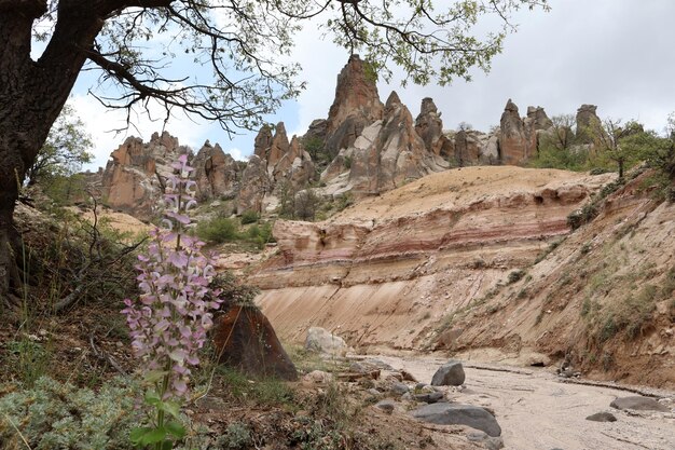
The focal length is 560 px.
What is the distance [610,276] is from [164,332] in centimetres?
1473

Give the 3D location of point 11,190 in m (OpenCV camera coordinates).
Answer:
(-2.98, -0.31, 5.14)

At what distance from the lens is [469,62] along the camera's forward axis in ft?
24.1

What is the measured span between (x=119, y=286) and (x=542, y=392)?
24.8 ft

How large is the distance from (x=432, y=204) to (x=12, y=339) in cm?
3377

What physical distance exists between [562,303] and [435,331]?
24.5ft

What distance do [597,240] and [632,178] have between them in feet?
11.9

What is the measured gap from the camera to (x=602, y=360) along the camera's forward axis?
38.5 feet

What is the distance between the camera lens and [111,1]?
5.51 m

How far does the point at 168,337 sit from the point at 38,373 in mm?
2188

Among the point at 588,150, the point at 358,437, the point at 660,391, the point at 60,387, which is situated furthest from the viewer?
the point at 588,150

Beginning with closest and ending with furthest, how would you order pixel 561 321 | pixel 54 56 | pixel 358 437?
pixel 358 437 → pixel 54 56 → pixel 561 321

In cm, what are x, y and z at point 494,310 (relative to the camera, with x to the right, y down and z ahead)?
(572, 311, 2053)

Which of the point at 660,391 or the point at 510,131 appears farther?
the point at 510,131

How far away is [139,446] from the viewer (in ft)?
7.20

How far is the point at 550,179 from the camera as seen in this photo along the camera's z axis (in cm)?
3222

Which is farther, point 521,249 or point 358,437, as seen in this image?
point 521,249

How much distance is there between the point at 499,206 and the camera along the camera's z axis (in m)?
30.5

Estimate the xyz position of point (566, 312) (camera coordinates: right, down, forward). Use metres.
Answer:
(6.51, 2.48, 16.00)

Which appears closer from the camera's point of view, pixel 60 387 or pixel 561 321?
pixel 60 387

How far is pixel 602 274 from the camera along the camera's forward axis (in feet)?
50.0

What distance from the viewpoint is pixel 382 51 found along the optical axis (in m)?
7.60

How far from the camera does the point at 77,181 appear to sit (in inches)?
727
